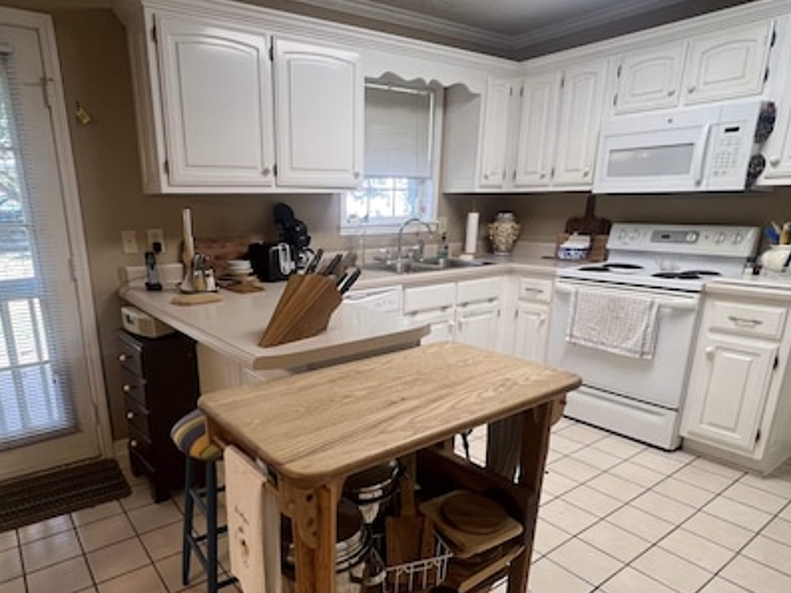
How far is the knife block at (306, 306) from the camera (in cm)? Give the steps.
Endpoints: (259, 345), (337, 279)
Actual size ≈ 31.7 cm
Size in pixels = √((337 − 259)² + (345 − 279)²) = 102 px
Focal length ≈ 500 px
Distance = focal length × actual size / size in pixels = 500 × 31.7 / 102 = 155.4 cm
